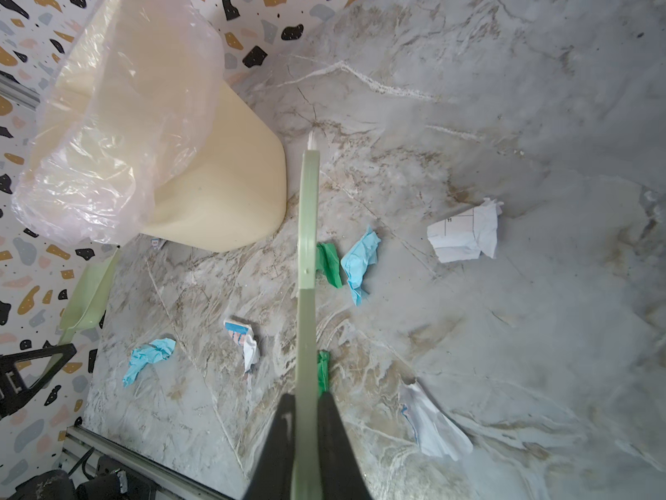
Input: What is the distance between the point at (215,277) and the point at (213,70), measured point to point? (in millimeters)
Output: 314 mm
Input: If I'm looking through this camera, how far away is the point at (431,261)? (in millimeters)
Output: 312 mm
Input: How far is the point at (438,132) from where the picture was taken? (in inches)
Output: 13.5 in
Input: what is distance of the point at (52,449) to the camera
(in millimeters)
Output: 604 mm
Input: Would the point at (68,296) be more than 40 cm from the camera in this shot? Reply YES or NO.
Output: YES
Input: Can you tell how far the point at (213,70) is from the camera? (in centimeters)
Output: 27.6 cm
